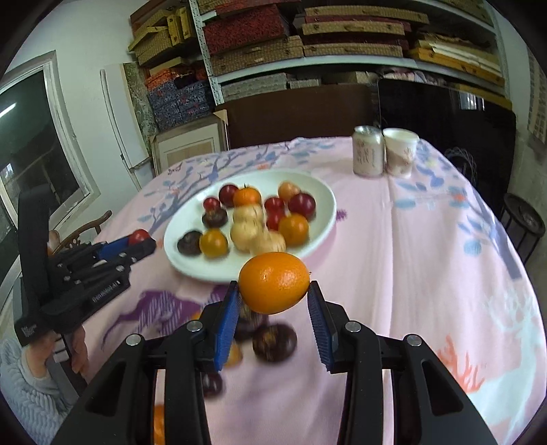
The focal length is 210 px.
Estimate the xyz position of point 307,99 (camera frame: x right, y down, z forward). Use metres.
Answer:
(0.173, -0.713, 0.945)

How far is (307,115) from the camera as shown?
998 mm

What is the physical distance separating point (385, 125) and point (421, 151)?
571mm

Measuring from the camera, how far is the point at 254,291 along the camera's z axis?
0.109 meters

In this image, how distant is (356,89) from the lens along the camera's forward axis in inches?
32.95

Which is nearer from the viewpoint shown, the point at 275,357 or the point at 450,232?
the point at 275,357

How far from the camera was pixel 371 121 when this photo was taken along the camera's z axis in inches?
36.01

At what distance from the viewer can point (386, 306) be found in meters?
0.180

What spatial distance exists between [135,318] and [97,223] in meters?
0.893

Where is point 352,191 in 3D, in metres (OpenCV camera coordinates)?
(0.136, -0.074, 0.346)

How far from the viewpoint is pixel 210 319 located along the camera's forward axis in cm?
8.2

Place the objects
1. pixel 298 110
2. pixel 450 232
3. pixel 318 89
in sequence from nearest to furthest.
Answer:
pixel 450 232 < pixel 318 89 < pixel 298 110

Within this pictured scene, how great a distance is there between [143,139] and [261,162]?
1325mm

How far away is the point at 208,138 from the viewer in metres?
1.159

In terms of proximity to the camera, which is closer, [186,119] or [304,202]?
[304,202]

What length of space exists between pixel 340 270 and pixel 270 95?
110.4 centimetres

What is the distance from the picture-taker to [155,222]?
1.316 feet

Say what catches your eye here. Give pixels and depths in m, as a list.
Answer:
- tomato (138, 236): 0.196 m
- paper cup (399, 150): 0.313 m
- pink patterned tablecloth (427, 259): 0.201 m
- plate (322, 202): 0.297 m
- drink can (367, 150): 0.339 m
